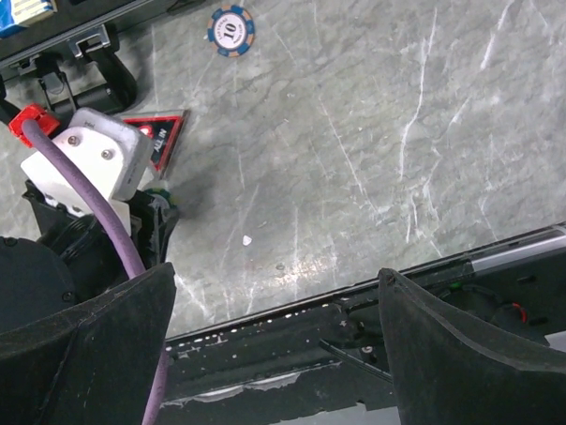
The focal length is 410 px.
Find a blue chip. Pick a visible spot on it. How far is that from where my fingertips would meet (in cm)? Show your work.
Where the fingertips would meet: pixel (272, 274), depth: about 14.9 cm
Blue chip: pixel (232, 30), depth: about 33.6 cm
Ahead = object depth - fingertip depth = 33.6 - 14.9 = 18.7 cm
Right of the fingertips: about -4.0 cm
Down from the fingertips: about -17.9 cm
Total distance = sqrt(ahead^2 + right^2 + down^2) = sqrt(18.7^2 + (-4.0)^2 + (-17.9)^2) = 26.2 cm
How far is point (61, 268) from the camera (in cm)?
18.7
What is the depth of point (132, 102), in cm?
36.4
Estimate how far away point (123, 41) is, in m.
0.359
